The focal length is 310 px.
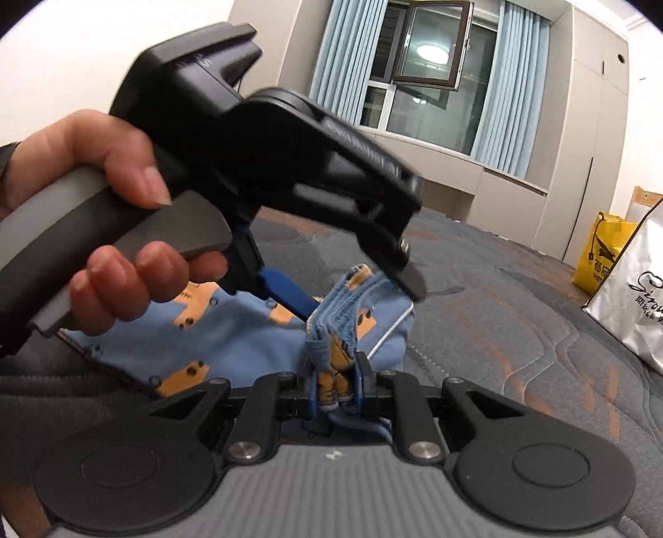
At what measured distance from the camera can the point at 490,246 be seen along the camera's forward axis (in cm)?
88.9

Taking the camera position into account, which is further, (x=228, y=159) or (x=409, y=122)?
(x=409, y=122)

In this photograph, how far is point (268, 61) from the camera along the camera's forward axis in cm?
152.1

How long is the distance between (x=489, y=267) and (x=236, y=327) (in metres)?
0.607

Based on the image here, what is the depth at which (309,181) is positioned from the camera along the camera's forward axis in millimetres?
120

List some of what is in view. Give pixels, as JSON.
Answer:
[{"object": "pants", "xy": [232, 335]}, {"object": "bunched waistband", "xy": [336, 344]}]

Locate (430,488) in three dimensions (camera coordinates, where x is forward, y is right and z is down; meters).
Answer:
(0.046, 0.018, 0.038)

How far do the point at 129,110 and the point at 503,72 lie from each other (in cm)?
246.8

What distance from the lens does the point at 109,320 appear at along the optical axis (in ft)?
0.315

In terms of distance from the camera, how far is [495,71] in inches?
62.63

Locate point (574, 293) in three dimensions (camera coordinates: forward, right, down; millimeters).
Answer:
(667, 668, 19)

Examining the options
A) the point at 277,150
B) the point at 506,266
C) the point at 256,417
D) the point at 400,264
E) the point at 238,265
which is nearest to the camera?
the point at 256,417

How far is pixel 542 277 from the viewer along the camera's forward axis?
70.1 centimetres

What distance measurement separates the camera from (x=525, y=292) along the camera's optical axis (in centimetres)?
52.4

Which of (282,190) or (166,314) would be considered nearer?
(282,190)

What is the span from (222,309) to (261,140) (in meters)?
0.142

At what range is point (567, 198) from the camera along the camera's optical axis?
1.438 m

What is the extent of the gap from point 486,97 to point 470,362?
2.221 metres
